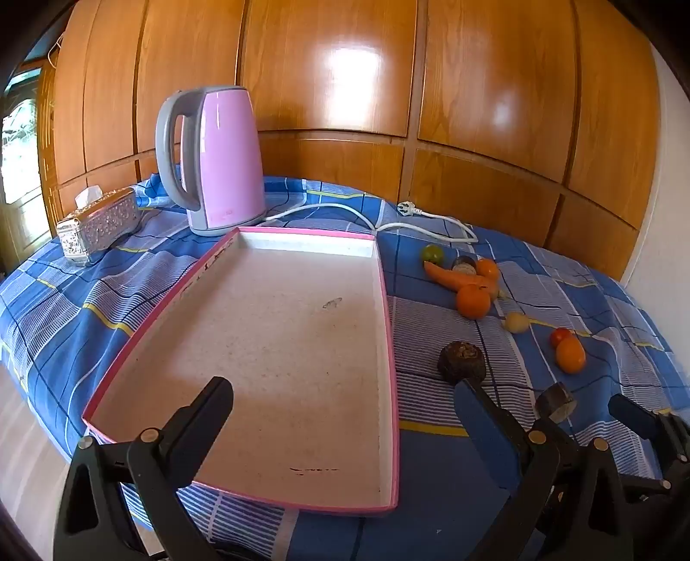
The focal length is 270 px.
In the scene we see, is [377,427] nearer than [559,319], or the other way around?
[377,427]

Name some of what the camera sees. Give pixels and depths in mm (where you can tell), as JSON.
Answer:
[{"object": "pink kettle", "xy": [224, 159], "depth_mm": 323}, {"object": "silver tissue box", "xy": [97, 227]}]

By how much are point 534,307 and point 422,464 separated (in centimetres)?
28.3

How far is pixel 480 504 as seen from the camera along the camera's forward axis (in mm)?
109

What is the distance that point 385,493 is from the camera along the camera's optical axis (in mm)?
105

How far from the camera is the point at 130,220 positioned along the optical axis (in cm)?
39.9

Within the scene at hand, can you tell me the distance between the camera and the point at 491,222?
514 millimetres

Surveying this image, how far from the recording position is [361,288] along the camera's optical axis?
282 mm

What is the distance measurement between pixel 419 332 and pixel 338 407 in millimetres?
115

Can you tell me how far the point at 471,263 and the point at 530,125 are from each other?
403mm

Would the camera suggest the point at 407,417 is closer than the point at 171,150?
Yes

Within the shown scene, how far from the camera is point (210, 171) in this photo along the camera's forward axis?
12.65 inches

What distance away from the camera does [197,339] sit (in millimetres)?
200

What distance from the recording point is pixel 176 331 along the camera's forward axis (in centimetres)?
20.0

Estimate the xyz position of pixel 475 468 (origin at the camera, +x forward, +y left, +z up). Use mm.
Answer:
(131, -86, -108)

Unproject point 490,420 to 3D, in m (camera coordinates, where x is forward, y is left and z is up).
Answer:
(0.073, -0.050, -0.040)

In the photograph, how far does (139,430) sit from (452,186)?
619 millimetres

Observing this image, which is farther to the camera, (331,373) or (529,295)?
(529,295)
